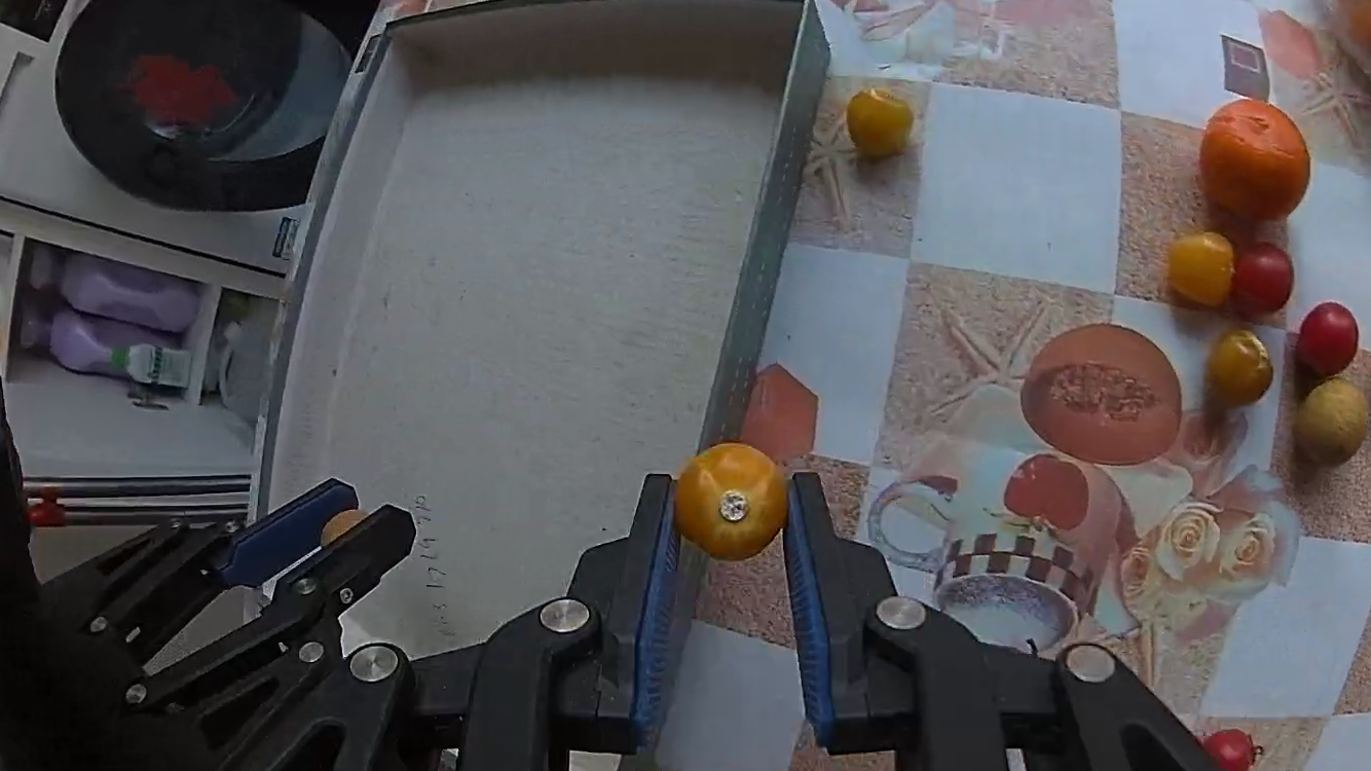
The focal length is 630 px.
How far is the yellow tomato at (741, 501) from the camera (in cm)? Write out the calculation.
Physical size ~ 1.9 cm
Endpoints: (674, 501), (786, 501)
Size in pixels = 786 - 674 = 112 px
Distance from the camera = focal length * physical size / size in pixels = 630 * 1.9 / 112 = 10.7 cm
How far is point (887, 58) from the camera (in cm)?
19.8
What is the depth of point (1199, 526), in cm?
14.4
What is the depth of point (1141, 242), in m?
0.16
